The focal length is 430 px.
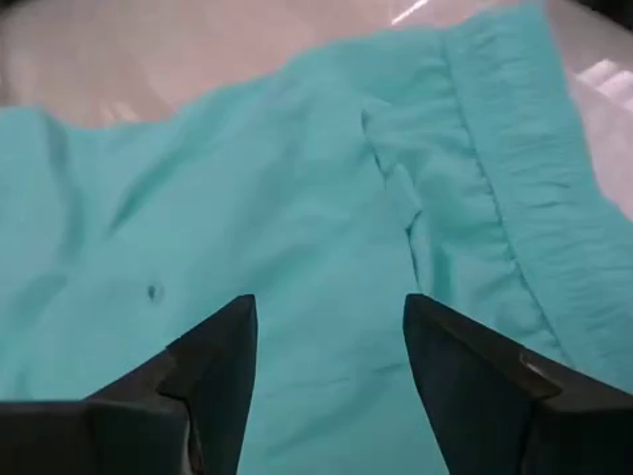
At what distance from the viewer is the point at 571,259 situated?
20.7 centimetres

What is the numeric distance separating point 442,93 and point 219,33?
0.698 feet

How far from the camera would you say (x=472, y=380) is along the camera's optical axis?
74 mm

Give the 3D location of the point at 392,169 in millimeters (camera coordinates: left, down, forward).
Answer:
(-44, -40, 253)

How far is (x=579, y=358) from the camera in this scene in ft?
0.611

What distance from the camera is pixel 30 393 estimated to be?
0.243 m

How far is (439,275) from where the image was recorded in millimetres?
221

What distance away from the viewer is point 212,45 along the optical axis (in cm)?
36.9

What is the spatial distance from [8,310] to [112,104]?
0.190 m

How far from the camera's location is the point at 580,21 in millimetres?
282

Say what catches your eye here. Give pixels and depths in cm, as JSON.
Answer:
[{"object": "cloth", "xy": [300, 238], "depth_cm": 24.7}]

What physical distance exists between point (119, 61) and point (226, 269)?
0.892 ft

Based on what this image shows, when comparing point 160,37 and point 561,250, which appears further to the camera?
point 160,37

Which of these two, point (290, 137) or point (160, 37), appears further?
point (160, 37)

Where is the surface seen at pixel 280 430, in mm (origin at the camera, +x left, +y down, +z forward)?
(17, 91, 199)

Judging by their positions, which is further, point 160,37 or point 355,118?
point 160,37

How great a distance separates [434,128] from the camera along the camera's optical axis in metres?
0.265

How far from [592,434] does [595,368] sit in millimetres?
163
